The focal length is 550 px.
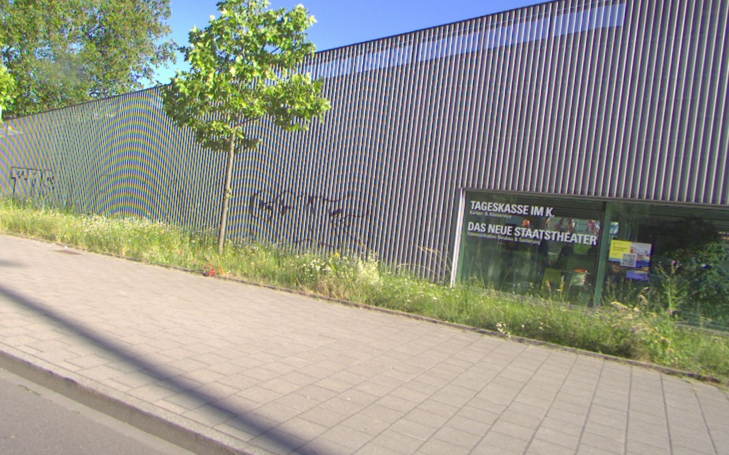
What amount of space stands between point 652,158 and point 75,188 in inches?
912

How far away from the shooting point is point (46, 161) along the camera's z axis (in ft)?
85.8

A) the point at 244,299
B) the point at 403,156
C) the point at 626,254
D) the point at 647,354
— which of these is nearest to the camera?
the point at 647,354

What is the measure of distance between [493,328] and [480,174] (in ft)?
23.7

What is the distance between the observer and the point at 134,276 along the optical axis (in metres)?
9.24

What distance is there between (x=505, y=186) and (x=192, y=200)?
38.8 feet

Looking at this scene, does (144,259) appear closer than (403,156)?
Yes

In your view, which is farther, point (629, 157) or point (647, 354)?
point (629, 157)

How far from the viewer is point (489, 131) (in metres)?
15.2

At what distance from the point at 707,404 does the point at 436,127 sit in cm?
1099

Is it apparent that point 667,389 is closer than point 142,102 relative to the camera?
Yes

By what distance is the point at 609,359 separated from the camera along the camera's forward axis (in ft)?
24.3

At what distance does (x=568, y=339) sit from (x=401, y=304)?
8.63ft

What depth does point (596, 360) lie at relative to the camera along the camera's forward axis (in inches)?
289

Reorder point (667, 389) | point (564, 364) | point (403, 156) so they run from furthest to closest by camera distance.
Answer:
point (403, 156) > point (564, 364) > point (667, 389)

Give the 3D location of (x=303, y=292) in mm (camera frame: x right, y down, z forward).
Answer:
(-1101, 1116, 9679)

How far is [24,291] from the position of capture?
22.9 feet

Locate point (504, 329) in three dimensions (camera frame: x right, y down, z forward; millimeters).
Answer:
(2027, 1447, 8294)

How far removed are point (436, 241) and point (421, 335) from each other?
8360mm

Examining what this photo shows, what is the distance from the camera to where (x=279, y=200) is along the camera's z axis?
1857 cm

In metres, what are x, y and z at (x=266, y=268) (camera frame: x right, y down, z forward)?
(-2.10, 0.84, 11.46)

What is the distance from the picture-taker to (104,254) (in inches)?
457

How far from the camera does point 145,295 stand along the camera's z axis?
7772 mm
